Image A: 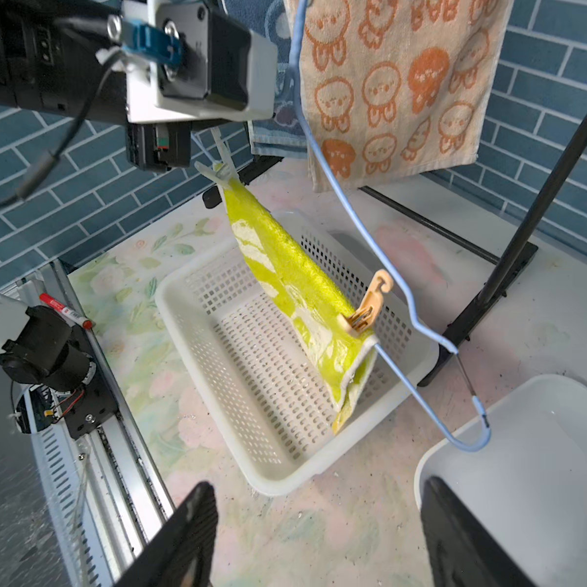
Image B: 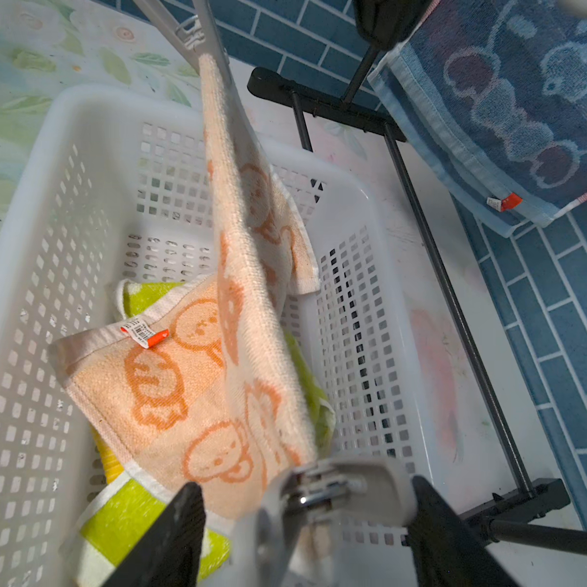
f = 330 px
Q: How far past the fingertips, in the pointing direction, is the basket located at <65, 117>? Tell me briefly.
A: Around 0.178 m to go.
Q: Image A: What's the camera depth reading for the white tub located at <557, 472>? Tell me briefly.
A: 0.397 m from the camera.
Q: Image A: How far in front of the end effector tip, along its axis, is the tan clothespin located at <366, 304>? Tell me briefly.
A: Around 0.174 m to go.
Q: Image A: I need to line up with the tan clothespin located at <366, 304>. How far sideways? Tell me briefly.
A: Close to 0.044 m right.
